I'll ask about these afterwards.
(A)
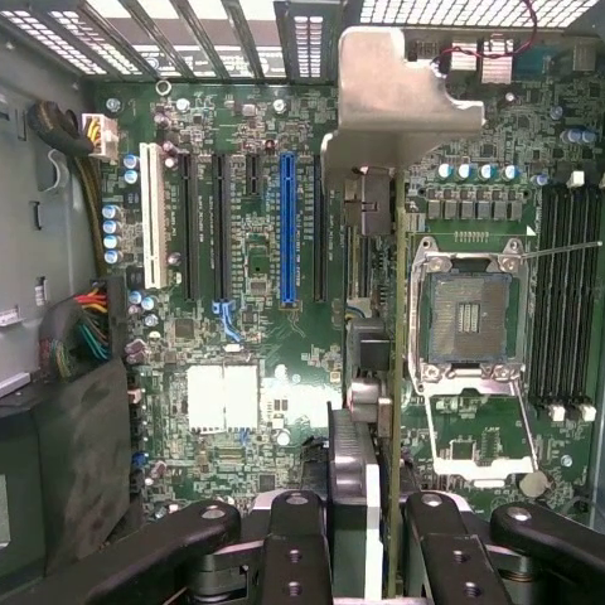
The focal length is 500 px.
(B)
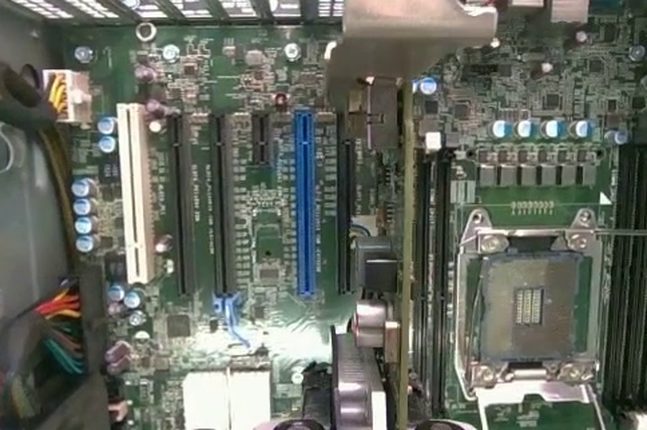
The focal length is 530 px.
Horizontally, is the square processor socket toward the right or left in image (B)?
Right

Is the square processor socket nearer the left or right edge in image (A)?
Right

